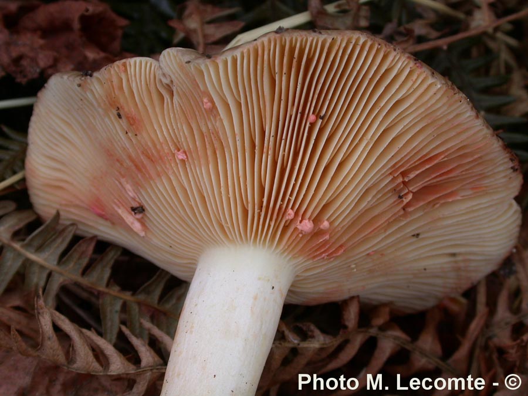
I'm curious how long the mushroom cap at pixel x=283, y=164 is. A rough figure will do.
72 millimetres.

